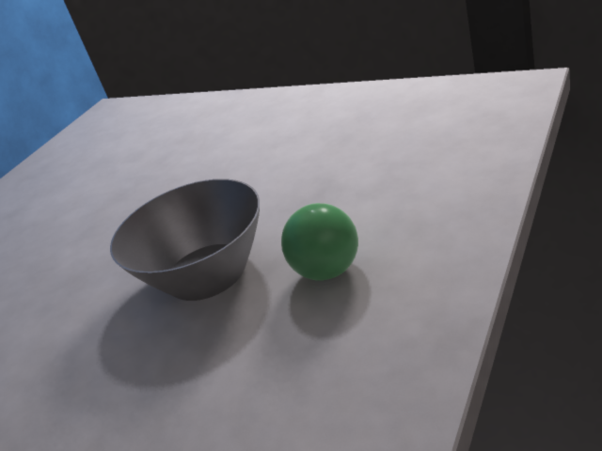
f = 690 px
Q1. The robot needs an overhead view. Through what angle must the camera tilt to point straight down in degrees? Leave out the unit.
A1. 57

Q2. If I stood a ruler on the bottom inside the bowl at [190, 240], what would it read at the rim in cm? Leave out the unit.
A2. 6

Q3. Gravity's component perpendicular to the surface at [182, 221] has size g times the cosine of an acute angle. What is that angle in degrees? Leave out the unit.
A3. 61

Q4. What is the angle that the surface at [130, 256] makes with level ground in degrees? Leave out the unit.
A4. 63

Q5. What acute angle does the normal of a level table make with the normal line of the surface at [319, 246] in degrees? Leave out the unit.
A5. 62

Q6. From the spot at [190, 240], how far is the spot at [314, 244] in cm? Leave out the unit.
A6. 18

